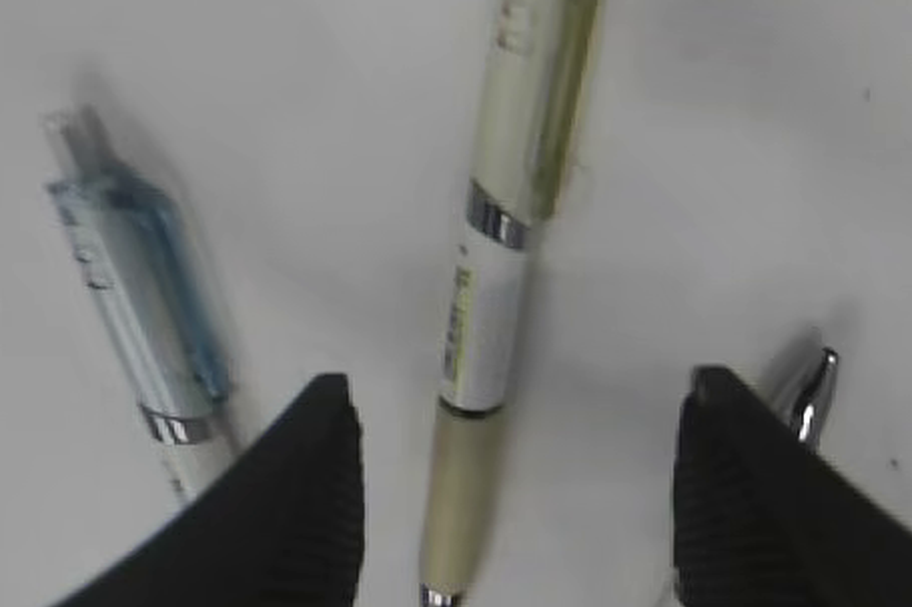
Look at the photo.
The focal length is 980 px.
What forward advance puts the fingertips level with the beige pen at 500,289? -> 0.043 m
